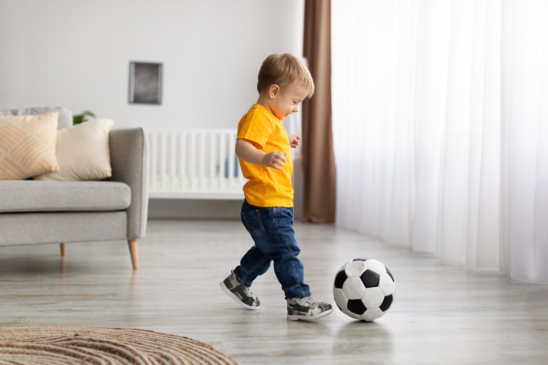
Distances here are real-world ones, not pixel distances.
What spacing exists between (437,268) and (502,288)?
0.40 meters

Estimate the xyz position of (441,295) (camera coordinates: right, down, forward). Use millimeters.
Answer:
(575, 389, 1701)

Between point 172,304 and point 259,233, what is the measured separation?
37 centimetres

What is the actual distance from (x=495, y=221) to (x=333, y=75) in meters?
2.18

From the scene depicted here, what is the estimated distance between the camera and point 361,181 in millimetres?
3471

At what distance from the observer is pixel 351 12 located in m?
3.66

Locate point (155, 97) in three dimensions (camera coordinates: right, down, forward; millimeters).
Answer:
(-1079, -771, 4484)

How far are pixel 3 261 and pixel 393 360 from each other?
6.00 feet

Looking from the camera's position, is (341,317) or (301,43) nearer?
(341,317)

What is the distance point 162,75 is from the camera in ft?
14.7

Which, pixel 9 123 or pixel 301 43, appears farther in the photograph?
pixel 301 43

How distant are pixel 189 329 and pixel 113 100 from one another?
141 inches

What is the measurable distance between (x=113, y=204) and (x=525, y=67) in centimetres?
172

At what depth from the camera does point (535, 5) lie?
75.3 inches

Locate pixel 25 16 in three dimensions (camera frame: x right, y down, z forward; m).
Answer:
(-2.18, -1.45, 4.32)

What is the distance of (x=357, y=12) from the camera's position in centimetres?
357

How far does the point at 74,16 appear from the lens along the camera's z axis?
4387mm

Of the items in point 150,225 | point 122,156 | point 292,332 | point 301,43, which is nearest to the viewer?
point 292,332

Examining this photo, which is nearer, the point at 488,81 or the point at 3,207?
the point at 3,207

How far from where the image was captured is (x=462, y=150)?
2.31m

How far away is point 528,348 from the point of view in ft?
3.88

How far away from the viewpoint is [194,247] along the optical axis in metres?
2.74

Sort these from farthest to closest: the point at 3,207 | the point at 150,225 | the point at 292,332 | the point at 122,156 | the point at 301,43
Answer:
the point at 301,43
the point at 150,225
the point at 122,156
the point at 3,207
the point at 292,332
